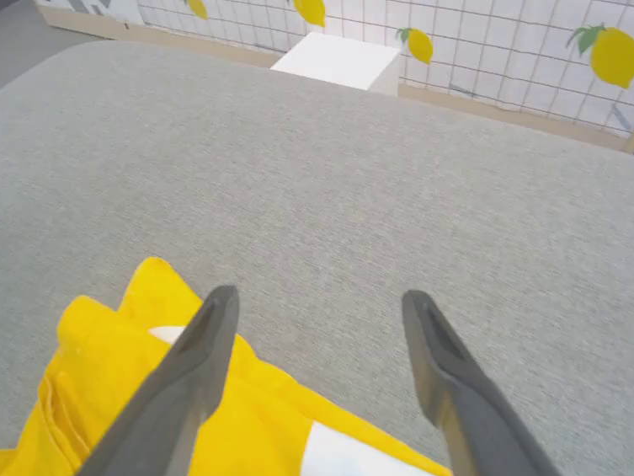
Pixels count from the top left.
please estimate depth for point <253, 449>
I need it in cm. 18.6
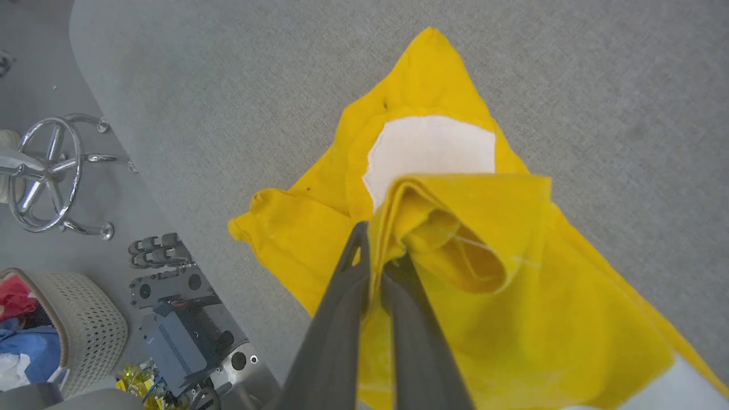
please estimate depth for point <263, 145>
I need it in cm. 19.2
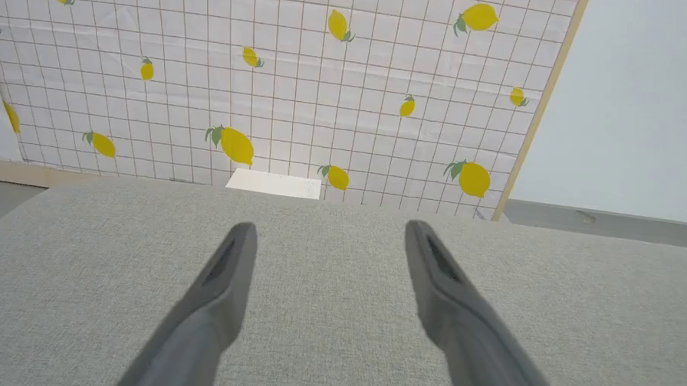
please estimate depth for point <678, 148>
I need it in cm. 114.6
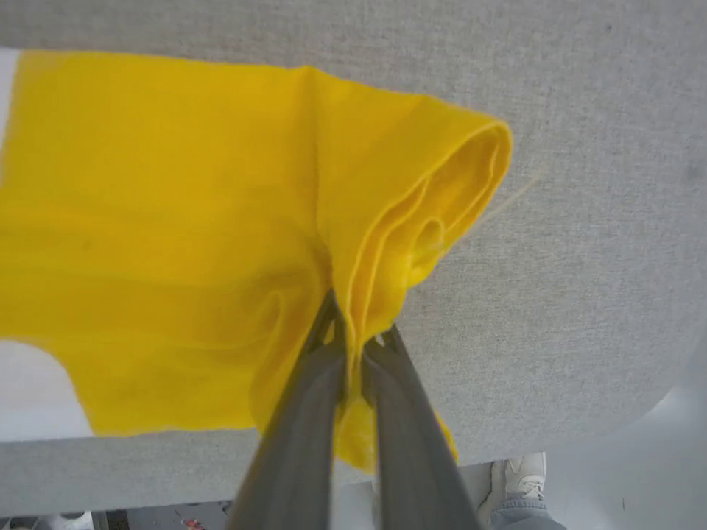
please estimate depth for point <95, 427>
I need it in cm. 12.7
